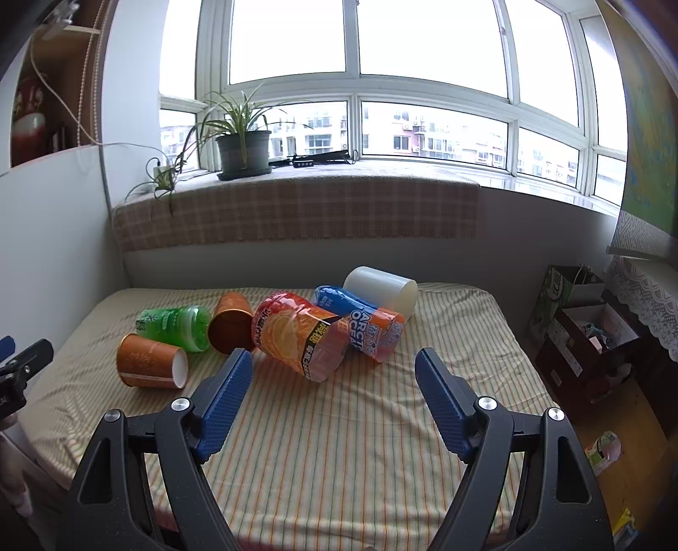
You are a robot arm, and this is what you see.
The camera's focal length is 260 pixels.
### distance from camera to the surface at (482, 154)? I need it in m. Round it.
1.14 meters

### Which is further into the scene, the surface at (303, 449) or the surface at (470, 201)?
the surface at (470, 201)

### Please give distance of the surface at (518, 293) from the surface at (470, 201). I need it in m. Round it.
0.33 meters

